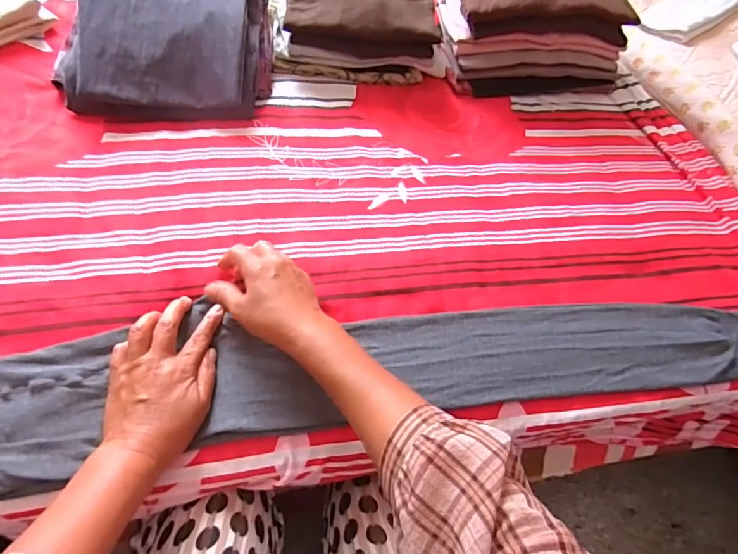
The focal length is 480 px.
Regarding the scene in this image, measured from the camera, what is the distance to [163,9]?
2.093 ft

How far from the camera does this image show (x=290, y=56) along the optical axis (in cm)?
73.2

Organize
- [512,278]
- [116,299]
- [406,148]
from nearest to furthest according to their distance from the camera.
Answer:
1. [116,299]
2. [512,278]
3. [406,148]

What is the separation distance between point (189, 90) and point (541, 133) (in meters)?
0.533

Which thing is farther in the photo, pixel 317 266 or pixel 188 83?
pixel 188 83

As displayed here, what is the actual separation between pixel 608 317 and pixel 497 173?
0.797 ft

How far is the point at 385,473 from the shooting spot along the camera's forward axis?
0.364 m

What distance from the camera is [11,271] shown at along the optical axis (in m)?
0.503

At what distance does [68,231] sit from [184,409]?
263mm

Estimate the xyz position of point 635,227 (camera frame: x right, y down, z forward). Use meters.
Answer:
(0.363, -0.068, 0.657)

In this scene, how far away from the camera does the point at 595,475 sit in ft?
3.162

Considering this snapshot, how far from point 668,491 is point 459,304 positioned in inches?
27.57

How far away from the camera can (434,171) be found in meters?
0.677

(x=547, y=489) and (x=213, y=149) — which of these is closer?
(x=213, y=149)

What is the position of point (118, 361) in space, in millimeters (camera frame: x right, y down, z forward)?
(-241, 81, 463)

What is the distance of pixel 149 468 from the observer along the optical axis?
16.09 inches

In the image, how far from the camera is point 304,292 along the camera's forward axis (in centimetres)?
47.3

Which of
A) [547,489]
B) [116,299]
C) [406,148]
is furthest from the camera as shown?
[547,489]

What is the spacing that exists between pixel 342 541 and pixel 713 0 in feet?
3.602

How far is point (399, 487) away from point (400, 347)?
194 mm

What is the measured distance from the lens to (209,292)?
0.498 meters

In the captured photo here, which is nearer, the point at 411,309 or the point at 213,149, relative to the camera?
the point at 411,309

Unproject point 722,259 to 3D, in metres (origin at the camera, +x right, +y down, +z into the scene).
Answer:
(0.478, -0.024, 0.654)
